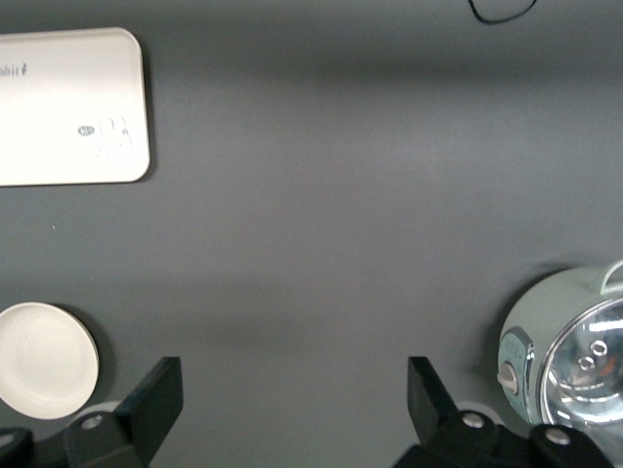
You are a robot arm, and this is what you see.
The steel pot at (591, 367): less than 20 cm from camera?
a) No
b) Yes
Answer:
a
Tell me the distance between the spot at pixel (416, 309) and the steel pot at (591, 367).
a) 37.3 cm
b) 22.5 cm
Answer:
b
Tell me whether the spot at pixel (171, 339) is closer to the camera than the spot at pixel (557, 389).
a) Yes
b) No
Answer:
b
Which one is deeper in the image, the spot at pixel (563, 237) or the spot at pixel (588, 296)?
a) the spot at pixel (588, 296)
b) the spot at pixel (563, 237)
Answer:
b
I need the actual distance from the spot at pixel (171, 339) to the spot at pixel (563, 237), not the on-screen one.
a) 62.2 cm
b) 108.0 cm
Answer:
a
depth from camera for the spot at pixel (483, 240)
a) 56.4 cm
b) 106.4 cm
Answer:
a
